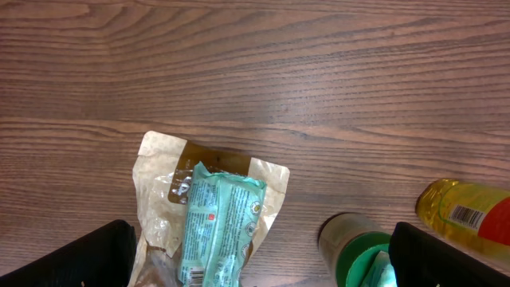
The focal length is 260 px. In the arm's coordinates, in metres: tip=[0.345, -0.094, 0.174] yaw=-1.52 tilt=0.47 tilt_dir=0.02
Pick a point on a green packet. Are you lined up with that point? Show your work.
Green packet: at (225, 194)
Going straight down, the gripper lands at: (251, 180)
Offset right in the image ≈ -0.025 m
Offset up in the image ≈ -0.013 m
Image right, in the arm's axes = (cos(yaw), sin(yaw)) = (cos(-1.52), sin(-1.52)) = (0.051, -0.999)
Image up, in the arm's axes = (-sin(yaw), cos(yaw)) = (0.999, 0.051)
Move = offset right × image right + offset up × image up = -0.025 × (0.051, -0.999) + (-0.013) × (0.999, 0.051) = (-0.014, 0.024) m
New position = tip + move = (0.345, -0.094) + (-0.014, 0.024) = (0.331, -0.070) m
Length of the move = √((-0.014)² + 0.024²) = 0.028 m
Lined up (within 0.02 m)? 0.028 ≥ 0.02, so no
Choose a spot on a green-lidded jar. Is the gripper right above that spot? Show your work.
Green-lidded jar: at (353, 238)
Going straight down, the gripper lands at: (251, 180)
Offset right in the image ≈ 0.085 m
Offset up in the image ≈ -0.044 m
Image right, in the arm's axes = (cos(yaw), sin(yaw)) = (cos(-1.52), sin(-1.52)) = (0.051, -0.999)
Image up, in the arm's axes = (-sin(yaw), cos(yaw)) = (0.999, 0.051)
Move = offset right × image right + offset up × image up = 0.085 × (0.051, -0.999) + (-0.044) × (0.999, 0.051) = (-0.040, -0.087) m
New position = tip + move = (0.345, -0.094) + (-0.040, -0.087) = (0.305, -0.181) m
Length of the move = √((-0.040)² + (-0.087)²) = 0.096 m
Lined up (within 0.02 m)? 0.096 ≥ 0.02, so no
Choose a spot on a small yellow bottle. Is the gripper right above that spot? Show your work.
Small yellow bottle: at (463, 208)
Going straight down, the gripper lands at: (251, 180)
Offset right in the image ≈ 0.182 m
Offset up in the image ≈ -0.019 m
Image right, in the arm's axes = (cos(yaw), sin(yaw)) = (cos(-1.52), sin(-1.52)) = (0.051, -0.999)
Image up, in the arm's axes = (-sin(yaw), cos(yaw)) = (0.999, 0.051)
Move = offset right × image right + offset up × image up = 0.182 × (0.051, -0.999) + (-0.019) × (0.999, 0.051) = (-0.010, -0.183) m
New position = tip + move = (0.345, -0.094) + (-0.010, -0.183) = (0.335, -0.277) m
Length of the move = √((-0.010)² + (-0.183)²) = 0.183 m
Lined up (within 0.02 m)? 0.183 ≥ 0.02, so no
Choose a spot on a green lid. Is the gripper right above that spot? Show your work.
Green lid: at (358, 254)
Going straight down, the gripper lands at: (251, 180)
Offset right in the image ≈ 0.081 m
Offset up in the image ≈ -0.048 m
Image right, in the arm's axes = (cos(yaw), sin(yaw)) = (cos(-1.52), sin(-1.52)) = (0.051, -0.999)
Image up, in the arm's axes = (-sin(yaw), cos(yaw)) = (0.999, 0.051)
Move = offset right × image right + offset up × image up = 0.081 × (0.051, -0.999) + (-0.048) × (0.999, 0.051) = (-0.044, -0.083) m
New position = tip + move = (0.345, -0.094) + (-0.044, -0.083) = (0.301, -0.177) m
Length of the move = √((-0.044)² + (-0.083)²) = 0.094 m
Lined up (within 0.02 m)? 0.094 ≥ 0.02, so no
